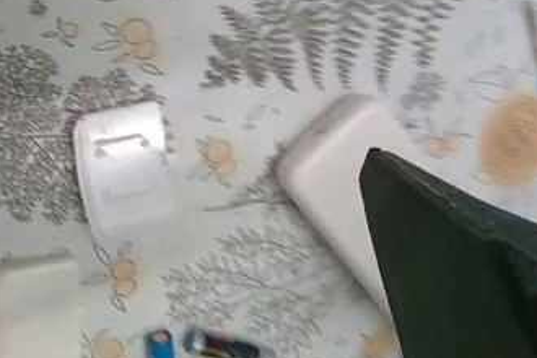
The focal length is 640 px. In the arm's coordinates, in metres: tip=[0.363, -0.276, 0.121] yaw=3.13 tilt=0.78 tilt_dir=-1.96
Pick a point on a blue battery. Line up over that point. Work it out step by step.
Blue battery: at (160, 342)
Where the gripper would land: (92, 97)
Error right in the image ~ 0.025 m
Error up in the image ~ -0.105 m
Image right, in the arm's axes = (cos(yaw), sin(yaw)) = (cos(3.13), sin(3.13)) = (-1.000, 0.012)
Image up, in the arm's axes = (-sin(yaw), cos(yaw)) = (-0.012, -1.000)
Move = error right * image right + error up * image up = 0.025 * (-1.000, 0.012) + (-0.105) * (-0.012, -1.000) = (-0.024, 0.105) m
New position = tip + move = (0.363, -0.276) + (-0.024, 0.105) = (0.339, -0.171) m
Distance to move = sqrt((-0.024)**2 + 0.105**2) = 0.108 m
Lined up before the move (within 0.02 m)? 0.108 >= 0.02, so no
